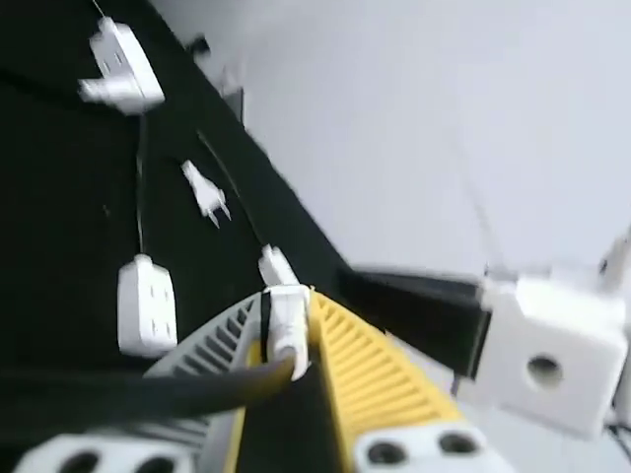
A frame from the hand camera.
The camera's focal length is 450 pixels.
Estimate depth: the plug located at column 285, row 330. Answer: The depth is 11.0 cm.
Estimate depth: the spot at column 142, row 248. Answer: The depth is 30.3 cm.
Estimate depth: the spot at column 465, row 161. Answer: The depth is 96.1 cm.
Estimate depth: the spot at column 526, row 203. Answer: The depth is 87.1 cm.
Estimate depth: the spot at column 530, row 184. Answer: The depth is 88.0 cm.
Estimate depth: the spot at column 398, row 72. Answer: The depth is 112.4 cm.
